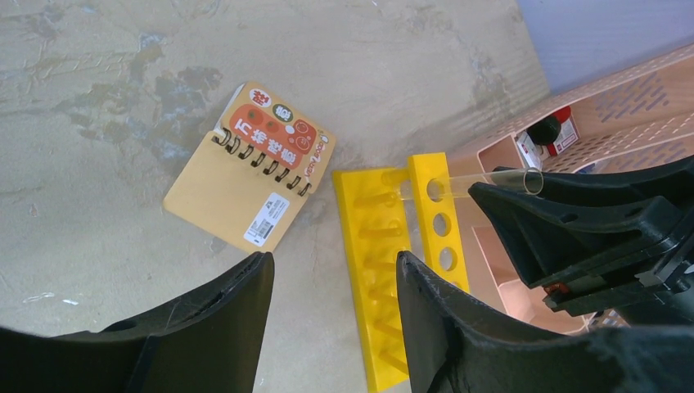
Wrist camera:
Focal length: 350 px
Operator: Right or left: which way to slide the gripper toward the tan spiral notebook?
Robot: left
Operator: Ignoring left-right and up-down, how far ahead of the fingers along the tool axis is the tan spiral notebook, in m?
Robot: 0.14
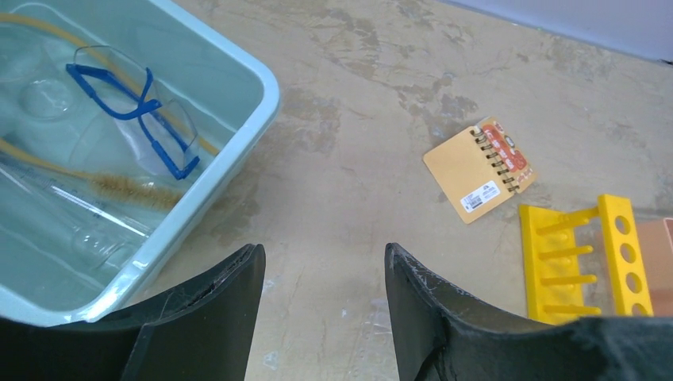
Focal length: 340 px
Operator: Right or left: which way to slide the gripper toward the tan spiral notebook?
Robot: right
Operator: Ignoring left-right and up-down, how far ahead of the fingers along the tool axis is the yellow rack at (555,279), in m?
Robot: 0.12
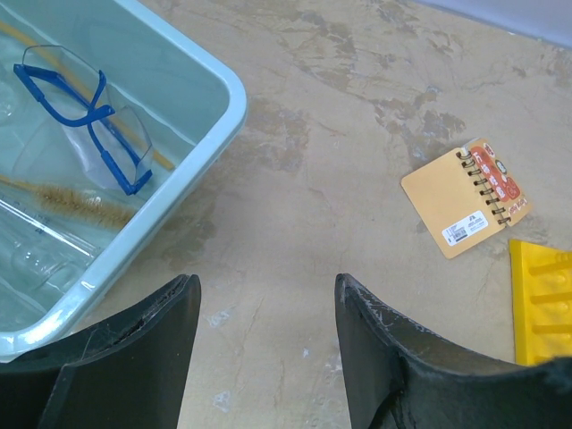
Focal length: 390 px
Operator: Right or left: which way to slide the gripper toward the tan spiral notebook?
Robot: right
Operator: Ignoring left-right and up-down, how far ahead of the fingers along the tool axis is the tan spiral notebook, in m?
Robot: 0.23
